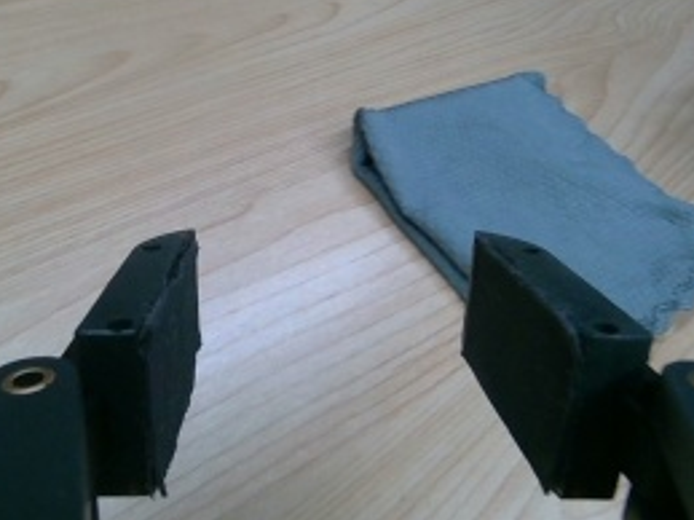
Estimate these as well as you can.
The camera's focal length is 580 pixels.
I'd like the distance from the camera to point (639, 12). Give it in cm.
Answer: 38.5
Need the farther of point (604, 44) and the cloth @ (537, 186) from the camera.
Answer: point (604, 44)
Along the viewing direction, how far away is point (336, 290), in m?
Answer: 0.187
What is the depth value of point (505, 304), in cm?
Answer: 9.1
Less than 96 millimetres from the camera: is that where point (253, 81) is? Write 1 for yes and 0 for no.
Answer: 0
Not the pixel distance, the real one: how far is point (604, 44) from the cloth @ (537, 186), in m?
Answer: 0.157
